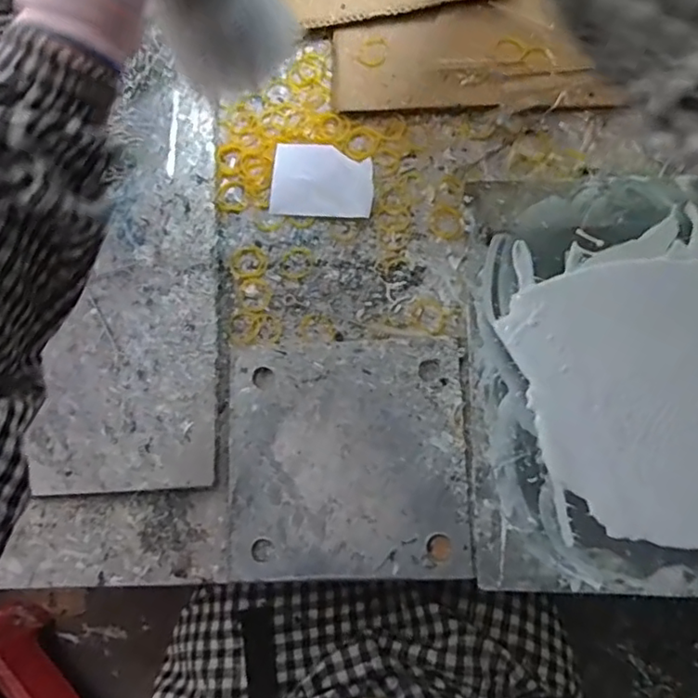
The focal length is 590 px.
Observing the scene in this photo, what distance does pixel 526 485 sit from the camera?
0.47 meters

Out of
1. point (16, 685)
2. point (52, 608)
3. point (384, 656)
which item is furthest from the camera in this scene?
point (52, 608)

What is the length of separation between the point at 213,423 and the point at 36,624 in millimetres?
837

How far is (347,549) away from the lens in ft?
1.54

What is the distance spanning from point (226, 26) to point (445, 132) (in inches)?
9.40

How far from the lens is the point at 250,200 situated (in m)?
0.55

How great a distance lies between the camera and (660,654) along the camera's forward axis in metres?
1.05

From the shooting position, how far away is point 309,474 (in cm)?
48.5

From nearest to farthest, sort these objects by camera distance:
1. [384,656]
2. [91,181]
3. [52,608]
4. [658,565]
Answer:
[91,181]
[658,565]
[384,656]
[52,608]

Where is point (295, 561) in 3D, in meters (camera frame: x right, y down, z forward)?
(-0.042, 0.167, 0.466)

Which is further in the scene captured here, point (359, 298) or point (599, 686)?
point (599, 686)

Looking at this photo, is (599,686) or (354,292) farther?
(599,686)

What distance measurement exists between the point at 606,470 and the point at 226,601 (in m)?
0.35

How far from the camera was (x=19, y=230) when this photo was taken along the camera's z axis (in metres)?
0.29

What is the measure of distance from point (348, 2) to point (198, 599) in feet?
1.91

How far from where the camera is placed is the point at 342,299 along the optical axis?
1.714ft

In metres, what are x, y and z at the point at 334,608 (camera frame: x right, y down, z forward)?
(-0.013, 0.238, 0.544)

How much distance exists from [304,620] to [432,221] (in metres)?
0.38

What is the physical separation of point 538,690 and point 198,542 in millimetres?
309

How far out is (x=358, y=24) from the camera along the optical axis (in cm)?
55.9

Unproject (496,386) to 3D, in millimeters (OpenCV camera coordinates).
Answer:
(122, 31, 491)

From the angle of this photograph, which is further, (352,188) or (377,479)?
(352,188)

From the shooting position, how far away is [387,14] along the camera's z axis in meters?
0.56
